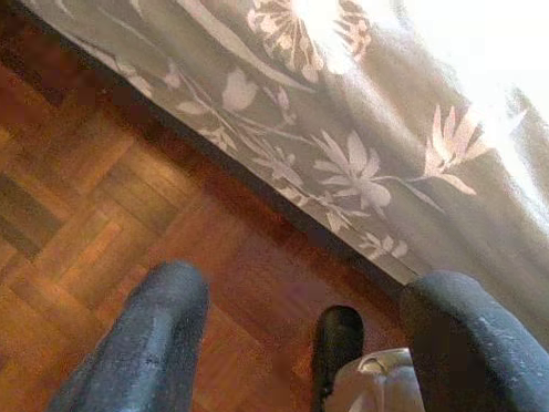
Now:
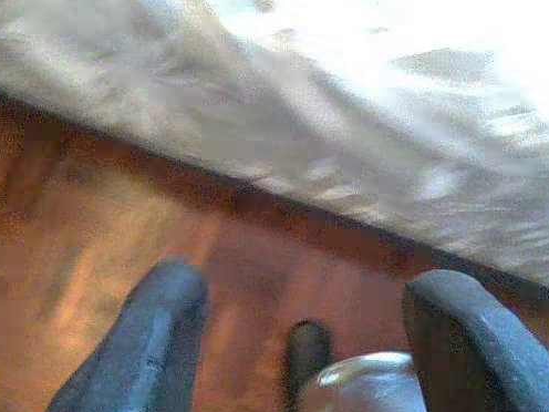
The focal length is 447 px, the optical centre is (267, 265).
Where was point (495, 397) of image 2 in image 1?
on the gripper
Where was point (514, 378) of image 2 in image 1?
on the gripper
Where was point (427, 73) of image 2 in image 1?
out of view
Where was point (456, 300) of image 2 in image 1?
on the gripper
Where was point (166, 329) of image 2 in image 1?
on the gripper
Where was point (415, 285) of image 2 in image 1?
on the gripper
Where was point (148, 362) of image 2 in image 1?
on the gripper
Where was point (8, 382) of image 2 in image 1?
out of view
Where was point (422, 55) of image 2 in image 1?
out of view
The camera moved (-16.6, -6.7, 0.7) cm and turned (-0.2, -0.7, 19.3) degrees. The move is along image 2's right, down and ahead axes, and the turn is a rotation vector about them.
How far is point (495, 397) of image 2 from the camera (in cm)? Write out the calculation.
Match in image 1: it moves with the camera, so can't triangulate
Depth ≈ 6.5 cm
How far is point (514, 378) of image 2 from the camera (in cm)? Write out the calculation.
Match in image 1: it moves with the camera, so can't triangulate
Depth ≈ 6.4 cm
